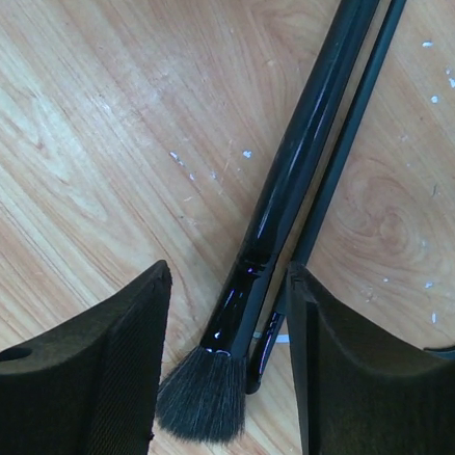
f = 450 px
Project the centers of the black makeup brush at (201,399) and the slim black brush handle at (335,165) onto the image's horizontal axis. Which end of the resulting interval, right or left, comes from the black makeup brush at (201,399)?
Left
Turn the image a quarter turn anticlockwise: which of the black makeup brush at (201,399) or the slim black brush handle at (335,165) is then nearer the left-hand edge?
The slim black brush handle
If this image were mirrored top-to-bottom, would the black makeup brush at (201,399) then be to the left or right of the slim black brush handle at (335,165)?
Left
